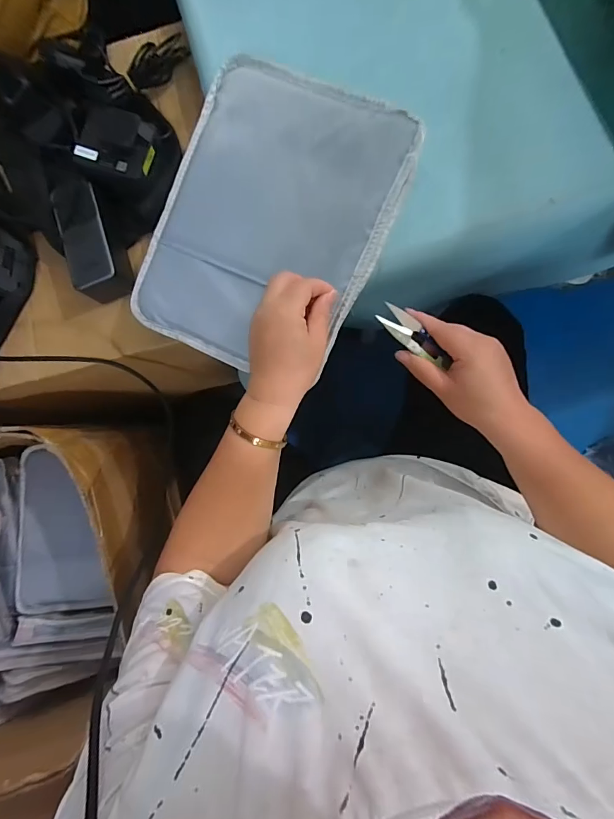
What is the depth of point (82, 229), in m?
0.463
